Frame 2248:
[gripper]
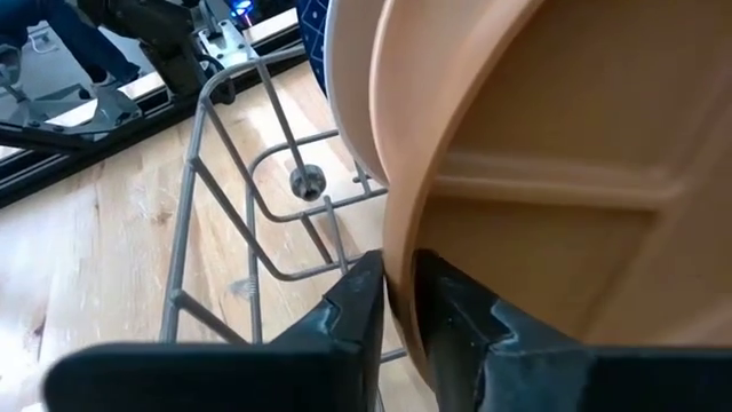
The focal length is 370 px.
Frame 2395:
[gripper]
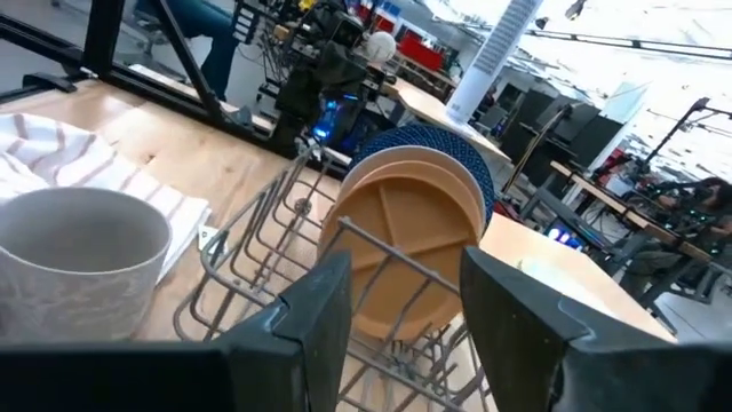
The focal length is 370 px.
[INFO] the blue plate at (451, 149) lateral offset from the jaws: 0.105 meters right
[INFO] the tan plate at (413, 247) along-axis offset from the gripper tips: 0.295 meters
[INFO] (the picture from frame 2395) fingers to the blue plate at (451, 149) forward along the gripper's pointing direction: 0.398 meters
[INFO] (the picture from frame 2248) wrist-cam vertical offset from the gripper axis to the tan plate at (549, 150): 0.034 meters up
